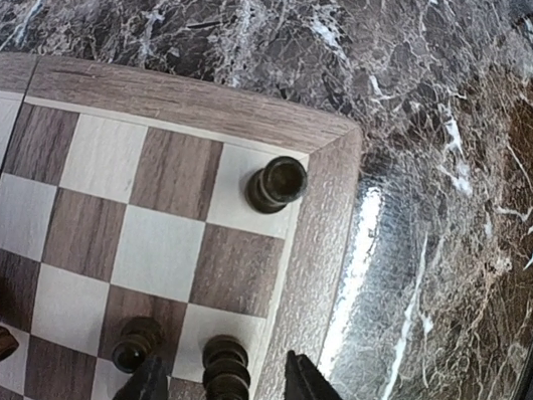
horizontal and vertical TCP correction for the dark brown turned chessmen located at (279, 183) (centimetres) = 1.5 right and 4.9 up
vertical end effector jog to the marble in wrist frame (centimetres) = 9.8 up
range to the dark pawn located at (142, 336) from gripper tips (centimetres) = 3.1
